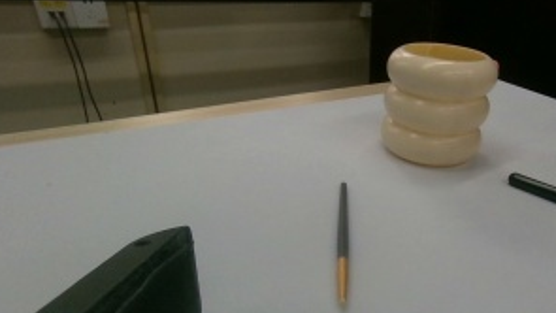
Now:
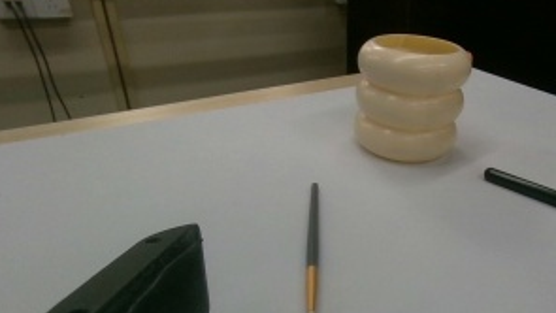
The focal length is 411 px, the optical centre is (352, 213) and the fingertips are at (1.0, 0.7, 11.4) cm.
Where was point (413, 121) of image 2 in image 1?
[440, 126]
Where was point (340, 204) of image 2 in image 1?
[368, 203]
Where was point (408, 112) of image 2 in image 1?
[435, 116]
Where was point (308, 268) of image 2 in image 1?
[339, 261]
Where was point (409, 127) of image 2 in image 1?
[436, 131]
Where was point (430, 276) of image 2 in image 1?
[455, 273]
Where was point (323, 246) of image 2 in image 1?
[352, 242]
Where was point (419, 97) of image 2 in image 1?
[446, 102]
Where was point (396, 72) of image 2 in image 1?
[425, 78]
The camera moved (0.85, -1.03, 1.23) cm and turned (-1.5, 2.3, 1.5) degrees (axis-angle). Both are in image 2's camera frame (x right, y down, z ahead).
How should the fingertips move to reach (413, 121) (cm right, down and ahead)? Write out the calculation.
Same point in image 1: (440, 126)
Lens distortion: small
Corrected for the turn = (440, 126) rotated by (1.5, -2.3, -1.5) degrees = (421, 113)
Shift in x = 421 − 413 = 8 px, too small to triangulate
Depth by eye ≈ 36.0 cm
Right of the camera = (x − centre x) × depth / focal length = (413 − 352) × 36.0 / 411 = 5.3 cm
Down from the camera = (y − centre y) × depth / focal length = (121 − 213) × 36.0 / 411 = -8.1 cm
From the fingertips = (right, down, depth) − fingertips = (5.3, -8.1, 36.0) − (1.0, 0.7, 11.4) = (4.3, -8.8, 24.6) cm
Would the fingertips close on that exact spot? no
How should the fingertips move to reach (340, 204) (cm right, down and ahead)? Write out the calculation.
Same point in image 1: (368, 203)
Lens distortion: small
Corrected for the turn = (368, 203) rotated by (1.5, -2.3, -1.5) degrees = (351, 192)
Shift in y = 192 − 204 = -12 px
Pixels from centre = 192 − 213 = -21 px
Depth = (focal length × move down − pixels from centre × move ahead) / shift = (411 × (-1.03) − (-21) × 1.23) / (-12) = (-423.33 − (-25.83)) / (-12) = -397.5 / (-12) = 33.1 cm
Right of the camera = (x − centre x) × depth / focal length = (340 − 352) × 33.1 / 411 = -1.0 cm
Down from the camera = (y − centre y) × depth / focal length = (204 − 213) × 33.1 / 411 = -0.7 cm
From the fingertips = (right, down, depth) − fingertips = (-1.0, -0.7, 33.1) − (1.0, 0.7, 11.4) = (-2.0, -1.4, 21.7) cm
Would the fingertips close on that exact spot? no
